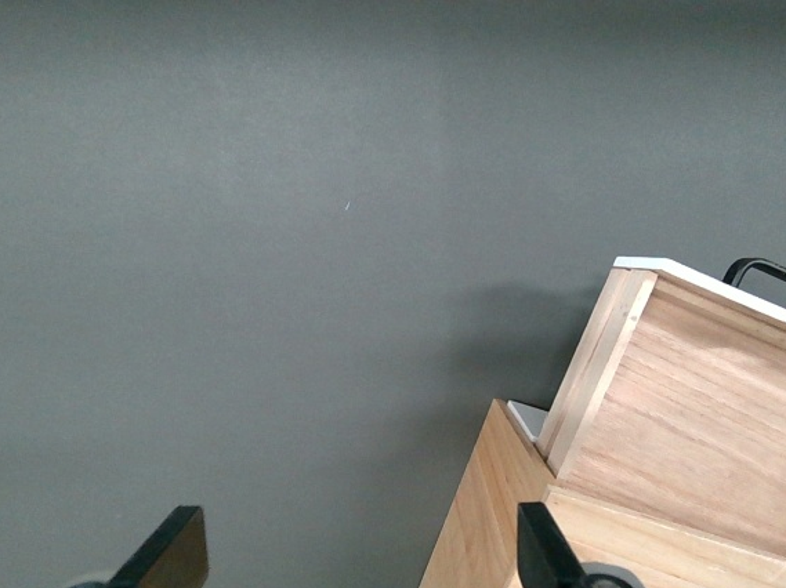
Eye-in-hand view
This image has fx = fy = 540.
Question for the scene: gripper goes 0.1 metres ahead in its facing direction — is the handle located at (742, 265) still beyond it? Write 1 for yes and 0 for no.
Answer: 1
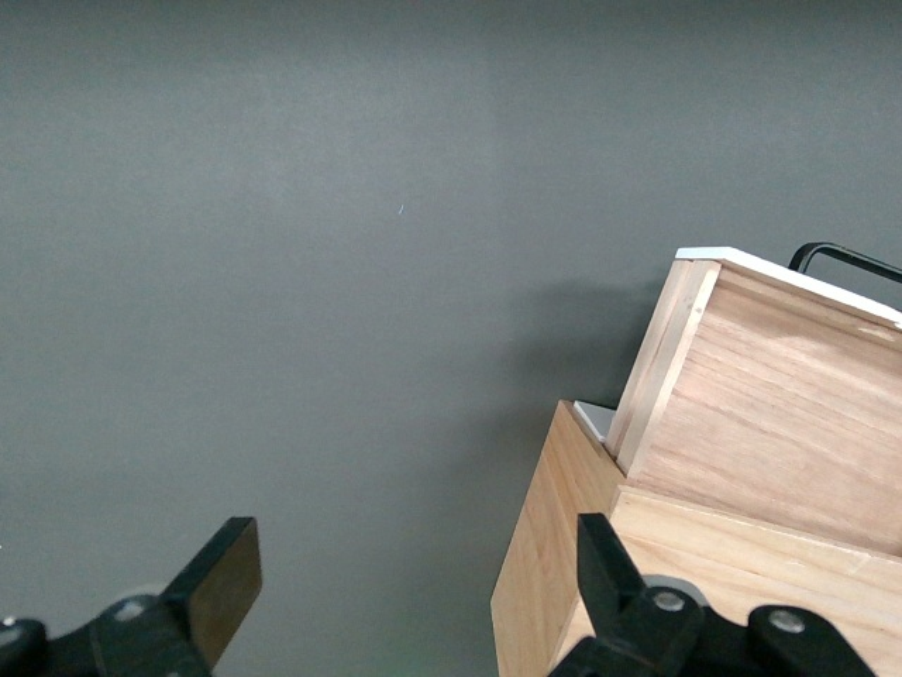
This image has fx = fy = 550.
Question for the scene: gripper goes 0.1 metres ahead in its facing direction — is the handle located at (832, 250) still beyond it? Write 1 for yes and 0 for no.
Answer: 1
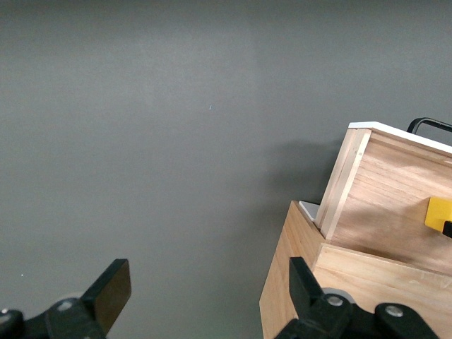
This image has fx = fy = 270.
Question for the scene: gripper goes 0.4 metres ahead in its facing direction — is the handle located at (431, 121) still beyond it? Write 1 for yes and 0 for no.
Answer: 0
